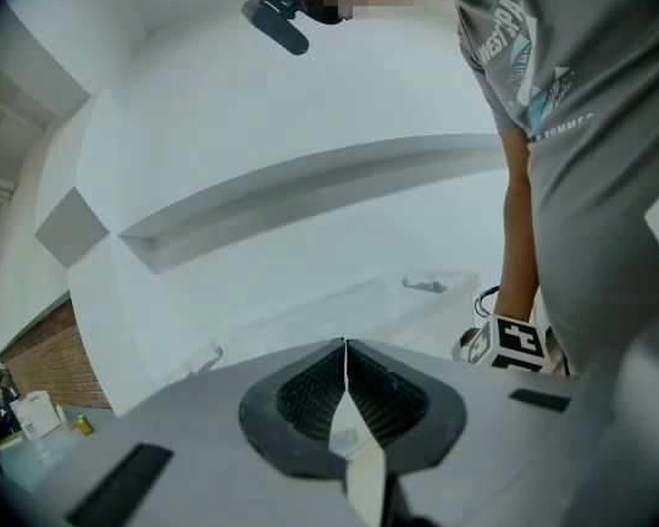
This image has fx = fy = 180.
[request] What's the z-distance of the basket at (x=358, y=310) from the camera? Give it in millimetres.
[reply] ~656 millimetres.
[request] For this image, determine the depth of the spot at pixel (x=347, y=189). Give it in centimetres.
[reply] ~64.6 centimetres.
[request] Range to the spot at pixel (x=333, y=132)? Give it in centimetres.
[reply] ~47.0 centimetres.
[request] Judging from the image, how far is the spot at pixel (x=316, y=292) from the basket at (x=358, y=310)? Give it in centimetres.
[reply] ~16.4 centimetres.
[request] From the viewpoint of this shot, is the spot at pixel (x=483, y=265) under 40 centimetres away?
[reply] No.
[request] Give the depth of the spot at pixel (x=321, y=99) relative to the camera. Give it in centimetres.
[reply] ~46.0 centimetres.
